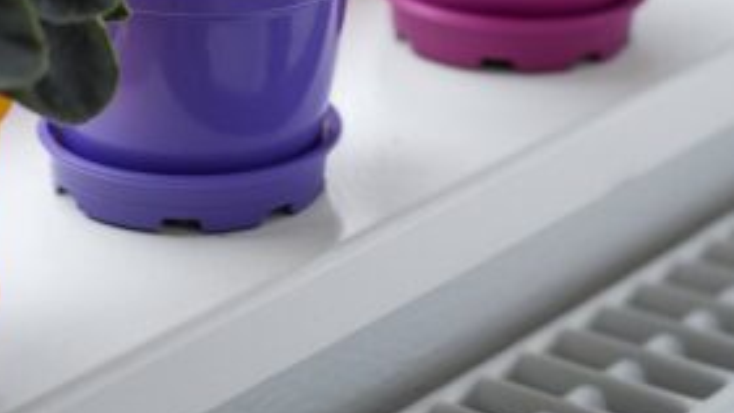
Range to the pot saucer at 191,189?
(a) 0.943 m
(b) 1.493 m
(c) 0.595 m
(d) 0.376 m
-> b
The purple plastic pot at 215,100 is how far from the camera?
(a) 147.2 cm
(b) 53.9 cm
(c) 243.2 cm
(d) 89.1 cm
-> a
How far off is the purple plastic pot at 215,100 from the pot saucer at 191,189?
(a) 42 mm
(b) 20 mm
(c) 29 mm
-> a
